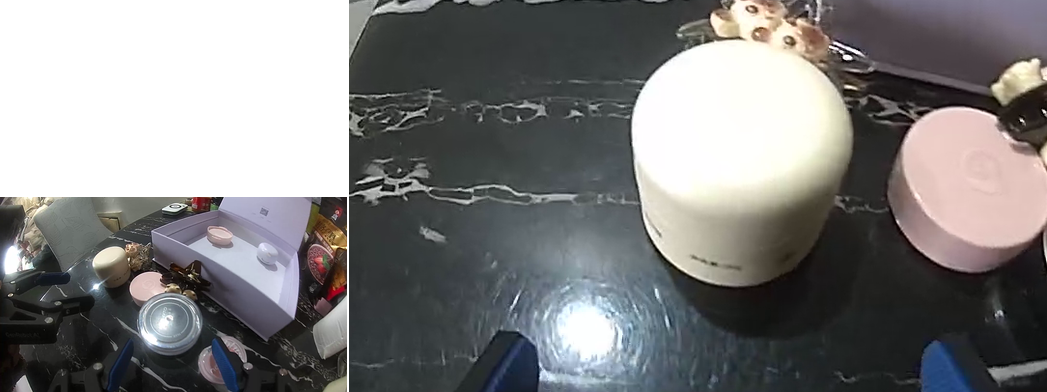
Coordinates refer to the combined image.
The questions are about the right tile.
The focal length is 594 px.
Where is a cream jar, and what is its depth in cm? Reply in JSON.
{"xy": [743, 160], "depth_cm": 13.0}
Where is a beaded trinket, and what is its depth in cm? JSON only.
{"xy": [767, 24], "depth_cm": 16.6}
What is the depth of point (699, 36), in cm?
17.9
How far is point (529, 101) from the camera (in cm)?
19.8
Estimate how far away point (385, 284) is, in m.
0.157
